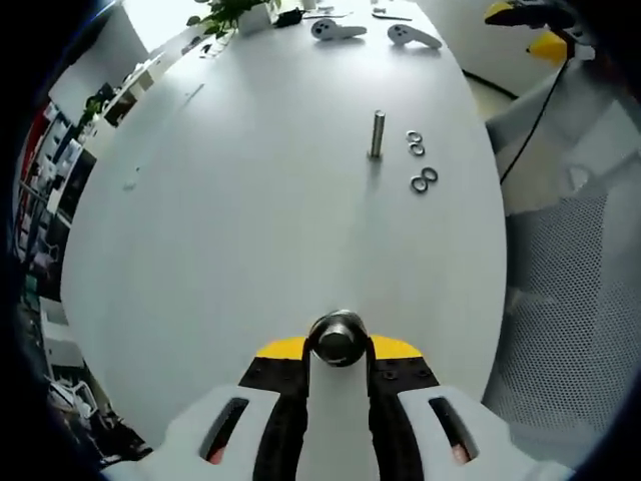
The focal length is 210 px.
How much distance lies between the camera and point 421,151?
205mm

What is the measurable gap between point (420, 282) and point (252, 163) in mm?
212

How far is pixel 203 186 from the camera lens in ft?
0.705

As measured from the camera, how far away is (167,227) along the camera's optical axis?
20.5cm

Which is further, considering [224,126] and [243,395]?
[224,126]

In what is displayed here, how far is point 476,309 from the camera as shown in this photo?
0.156 m

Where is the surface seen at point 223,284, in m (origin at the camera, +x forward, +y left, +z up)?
(0.180, 0.106, -0.038)

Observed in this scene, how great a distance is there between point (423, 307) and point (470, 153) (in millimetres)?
189

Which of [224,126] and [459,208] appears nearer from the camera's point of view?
[459,208]

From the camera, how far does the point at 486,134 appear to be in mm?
210

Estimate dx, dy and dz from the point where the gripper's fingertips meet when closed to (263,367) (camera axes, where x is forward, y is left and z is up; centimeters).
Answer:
(-5.2, 2.6, 0.0)

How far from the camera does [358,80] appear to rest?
25.3cm

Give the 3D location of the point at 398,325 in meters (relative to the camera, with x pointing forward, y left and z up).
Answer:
(0.160, -0.052, -0.066)

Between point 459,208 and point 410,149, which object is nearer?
point 459,208

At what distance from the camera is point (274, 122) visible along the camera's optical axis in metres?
0.234

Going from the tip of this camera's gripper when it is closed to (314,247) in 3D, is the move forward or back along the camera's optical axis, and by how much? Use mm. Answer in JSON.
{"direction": "forward", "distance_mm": 59}

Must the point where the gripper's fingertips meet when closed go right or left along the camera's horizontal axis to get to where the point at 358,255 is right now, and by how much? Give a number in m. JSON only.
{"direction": "right", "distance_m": 0.022}

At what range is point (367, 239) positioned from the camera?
7.15 inches

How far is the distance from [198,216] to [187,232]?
23mm

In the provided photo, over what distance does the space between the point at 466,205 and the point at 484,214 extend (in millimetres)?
24

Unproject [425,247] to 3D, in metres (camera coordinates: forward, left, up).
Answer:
(0.176, -0.080, -0.003)

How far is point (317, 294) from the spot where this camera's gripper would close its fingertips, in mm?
50

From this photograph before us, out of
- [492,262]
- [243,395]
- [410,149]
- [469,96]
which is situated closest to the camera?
[243,395]

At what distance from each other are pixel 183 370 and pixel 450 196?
33.7 cm

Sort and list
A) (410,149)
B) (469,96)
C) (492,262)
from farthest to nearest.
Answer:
(469,96), (410,149), (492,262)

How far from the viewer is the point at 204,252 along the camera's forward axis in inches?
7.50

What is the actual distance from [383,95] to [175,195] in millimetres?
313
